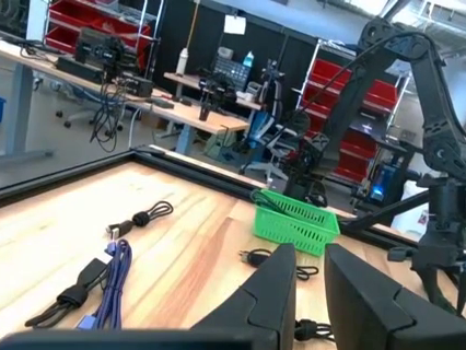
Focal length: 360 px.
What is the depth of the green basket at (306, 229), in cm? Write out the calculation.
Physical size ≈ 14.0 cm
Edges: (256, 211), (335, 237)
Size in the image = √((335 − 256)² + (237 − 211)²) = 83 px
Depth = focal length × physical size / size in the image = 360 × 14.0 / 83 = 60.7 cm
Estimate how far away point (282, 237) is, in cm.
60.8
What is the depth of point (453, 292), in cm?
66.9
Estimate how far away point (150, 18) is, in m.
4.358
